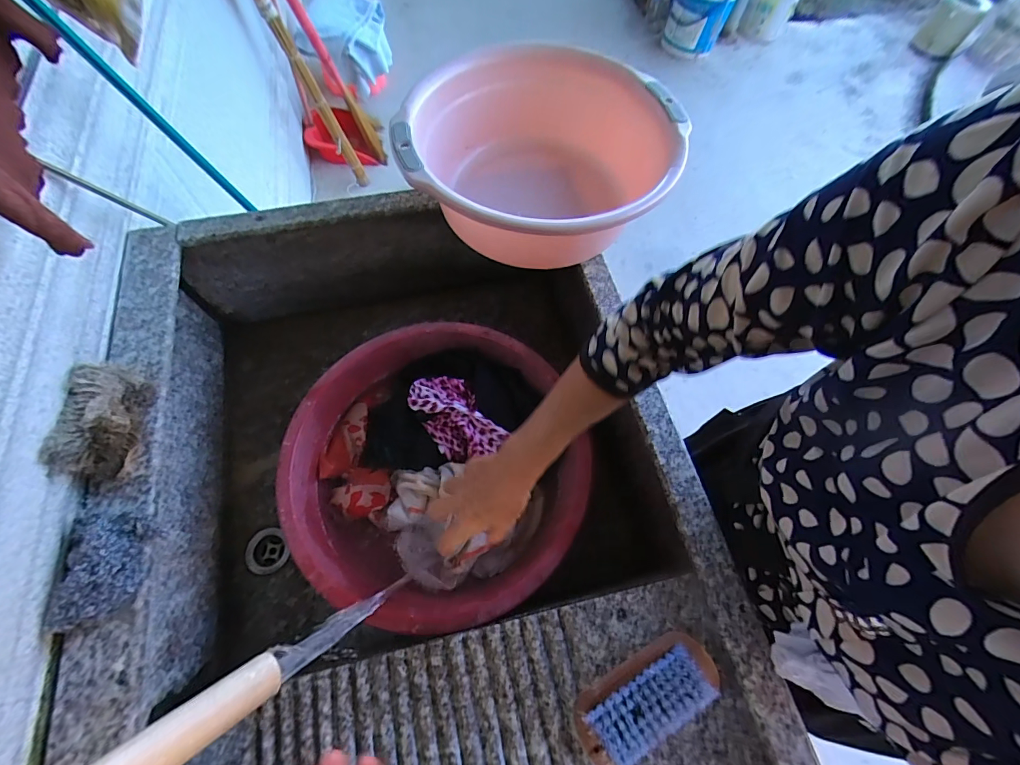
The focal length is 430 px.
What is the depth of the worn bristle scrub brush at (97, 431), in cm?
41.7
